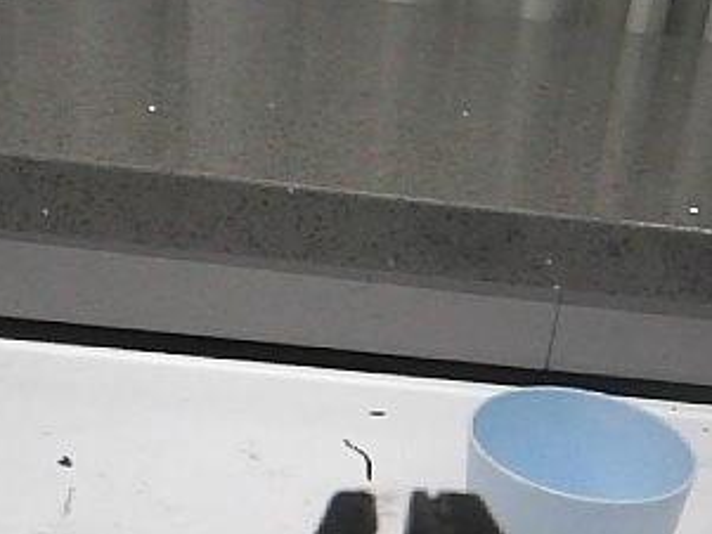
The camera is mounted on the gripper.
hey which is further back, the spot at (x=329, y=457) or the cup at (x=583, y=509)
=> the spot at (x=329, y=457)
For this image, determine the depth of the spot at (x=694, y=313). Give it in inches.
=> 23.0 in
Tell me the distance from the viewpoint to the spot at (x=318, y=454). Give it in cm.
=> 51.6 cm
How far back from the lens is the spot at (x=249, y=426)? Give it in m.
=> 0.533 m
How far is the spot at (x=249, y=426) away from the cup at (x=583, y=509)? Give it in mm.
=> 221 mm
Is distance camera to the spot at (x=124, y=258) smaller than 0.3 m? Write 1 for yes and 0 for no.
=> 0
